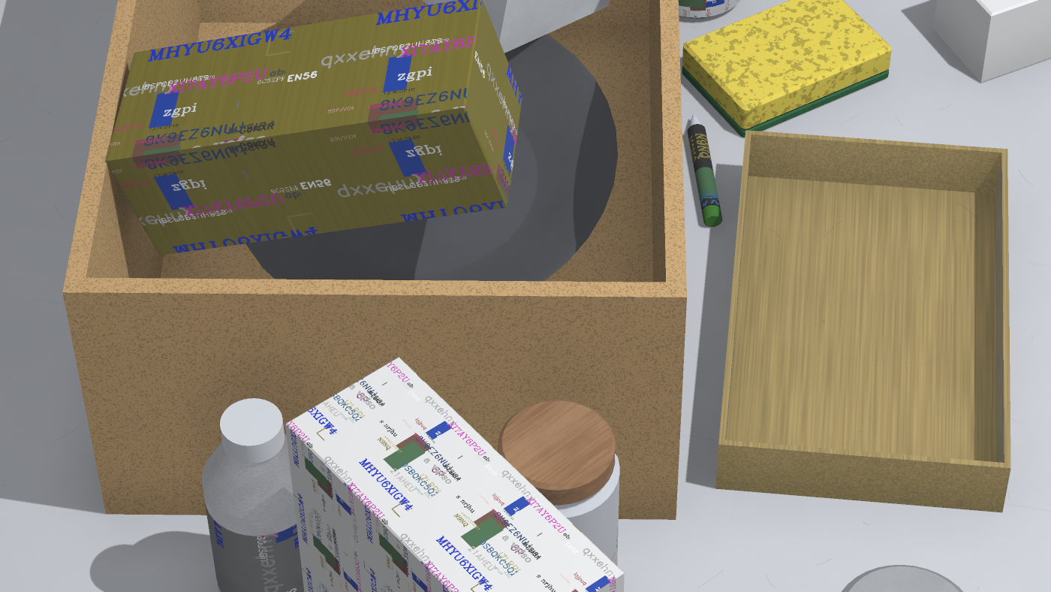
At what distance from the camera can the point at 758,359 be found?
4.878ft

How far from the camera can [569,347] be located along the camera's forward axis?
1.32m

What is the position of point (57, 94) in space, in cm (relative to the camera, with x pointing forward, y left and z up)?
(164.6, 28.6, 12.3)

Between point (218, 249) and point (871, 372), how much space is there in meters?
0.38

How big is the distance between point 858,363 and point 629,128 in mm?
226

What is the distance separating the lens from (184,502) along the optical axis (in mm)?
1412

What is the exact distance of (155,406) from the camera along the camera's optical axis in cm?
135.6

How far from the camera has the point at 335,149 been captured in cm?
133.5

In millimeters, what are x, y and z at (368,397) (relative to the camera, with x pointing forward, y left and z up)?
(1202, 70, -45)

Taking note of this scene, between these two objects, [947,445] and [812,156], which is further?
[812,156]

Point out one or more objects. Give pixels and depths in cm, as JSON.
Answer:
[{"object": "box", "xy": [317, 128], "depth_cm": 132.7}, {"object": "bottle", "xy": [252, 502], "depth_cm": 129.8}]

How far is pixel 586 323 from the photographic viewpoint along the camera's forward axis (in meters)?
1.30

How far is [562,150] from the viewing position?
1493 mm

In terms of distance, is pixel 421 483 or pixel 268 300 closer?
pixel 421 483

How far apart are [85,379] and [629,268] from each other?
0.34 m

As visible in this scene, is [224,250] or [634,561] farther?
[224,250]

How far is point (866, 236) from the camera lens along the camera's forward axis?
61.08 inches

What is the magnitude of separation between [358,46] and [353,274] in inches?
6.11
